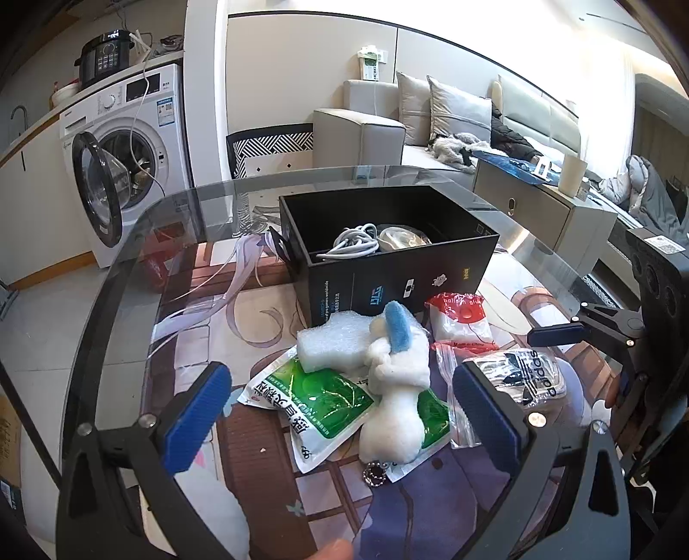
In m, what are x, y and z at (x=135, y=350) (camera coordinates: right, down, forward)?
(-0.187, 0.057, 0.179)

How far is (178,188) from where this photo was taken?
2.871 ft

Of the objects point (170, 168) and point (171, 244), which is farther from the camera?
point (170, 168)

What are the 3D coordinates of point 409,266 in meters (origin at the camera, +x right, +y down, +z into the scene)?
(0.048, -0.015, 0.188)

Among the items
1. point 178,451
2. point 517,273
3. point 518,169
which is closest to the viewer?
point 178,451

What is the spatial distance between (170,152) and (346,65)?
1.125 metres

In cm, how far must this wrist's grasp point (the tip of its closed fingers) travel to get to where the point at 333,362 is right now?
3.8

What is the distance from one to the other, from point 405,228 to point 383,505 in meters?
0.270

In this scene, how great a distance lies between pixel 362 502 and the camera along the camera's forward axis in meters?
0.115

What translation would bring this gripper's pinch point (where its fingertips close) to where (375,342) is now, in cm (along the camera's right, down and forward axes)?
(2.0, 0.0, 3.0)

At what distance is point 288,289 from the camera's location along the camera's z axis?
249mm

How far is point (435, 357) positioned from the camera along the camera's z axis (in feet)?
0.645

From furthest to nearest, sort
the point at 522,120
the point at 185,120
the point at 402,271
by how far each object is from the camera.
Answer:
1. the point at 522,120
2. the point at 185,120
3. the point at 402,271

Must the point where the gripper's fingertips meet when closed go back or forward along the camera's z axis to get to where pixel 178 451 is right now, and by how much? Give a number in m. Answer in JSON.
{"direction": "back", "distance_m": 0.071}

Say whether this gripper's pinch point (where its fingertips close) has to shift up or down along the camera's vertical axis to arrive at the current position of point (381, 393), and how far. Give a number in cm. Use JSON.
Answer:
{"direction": "down", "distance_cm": 2.9}

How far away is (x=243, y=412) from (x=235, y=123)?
63.02 inches

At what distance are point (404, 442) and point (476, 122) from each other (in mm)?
1606

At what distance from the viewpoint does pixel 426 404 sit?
0.150 meters

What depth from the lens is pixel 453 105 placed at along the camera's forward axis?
108.8 centimetres

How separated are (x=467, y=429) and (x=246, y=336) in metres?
0.177

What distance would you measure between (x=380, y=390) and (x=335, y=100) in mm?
1658

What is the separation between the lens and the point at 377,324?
6.70 inches

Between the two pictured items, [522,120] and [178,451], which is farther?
[522,120]

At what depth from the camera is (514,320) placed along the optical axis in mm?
230

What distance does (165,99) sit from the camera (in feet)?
2.054

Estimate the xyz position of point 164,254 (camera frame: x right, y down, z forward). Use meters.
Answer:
(-0.235, -0.041, 0.289)

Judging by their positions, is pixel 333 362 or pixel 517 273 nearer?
pixel 333 362
